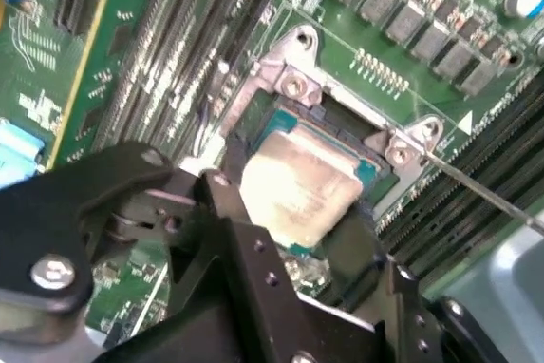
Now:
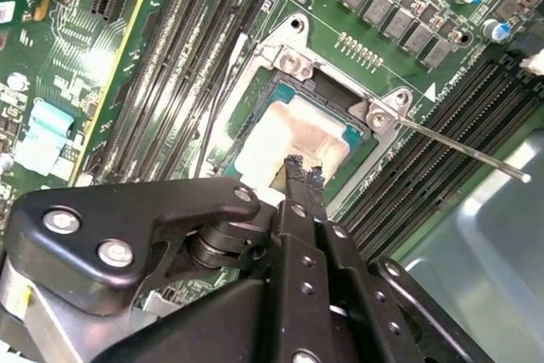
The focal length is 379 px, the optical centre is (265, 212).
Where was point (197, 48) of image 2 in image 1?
[183, 66]
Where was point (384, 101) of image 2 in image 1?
[407, 132]
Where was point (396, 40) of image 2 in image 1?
[426, 60]
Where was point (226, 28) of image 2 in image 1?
[217, 41]
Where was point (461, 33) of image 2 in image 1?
[510, 53]
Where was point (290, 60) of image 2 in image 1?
[295, 82]
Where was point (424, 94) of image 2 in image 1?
[458, 125]
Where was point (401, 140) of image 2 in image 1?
[426, 176]
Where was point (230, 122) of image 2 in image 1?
[221, 153]
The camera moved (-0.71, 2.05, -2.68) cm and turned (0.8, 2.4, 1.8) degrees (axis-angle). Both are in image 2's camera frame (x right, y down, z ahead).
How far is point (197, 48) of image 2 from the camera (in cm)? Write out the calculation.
In image 1: (183, 66)
Lens distortion: small
Corrected for the turn = (183, 66) rotated by (-0.8, -2.4, -1.8) degrees = (162, 73)
Parallax in x = 162 - 197 = -35 px
Pixels from centre = 162 - 265 = -103 px
Depth = (focal length · move right - pixels from centre · move ahead) / parallax = (379 · (-0.71) - (-103) · (-2.68)) / (-35) = (-269.09 - 276.04) / (-35) = -545.13 / (-35) = 15.6 cm
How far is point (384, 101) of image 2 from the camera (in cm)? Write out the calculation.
In image 1: (407, 132)
Lens distortion: small
Corrected for the turn = (407, 132) rotated by (-0.8, -2.4, -1.8) degrees = (386, 135)
Parallax in y = 135 - 101 = 34 px
Pixels from centre = 135 - 212 = -77 px
Depth = (focal length · move down - pixels from centre · move ahead) / parallax = (379 · 2.05 - (-77) · (-2.68)) / 34 = (776.95 - 206.36) / 34 = 570.59 / 34 = 16.8 cm
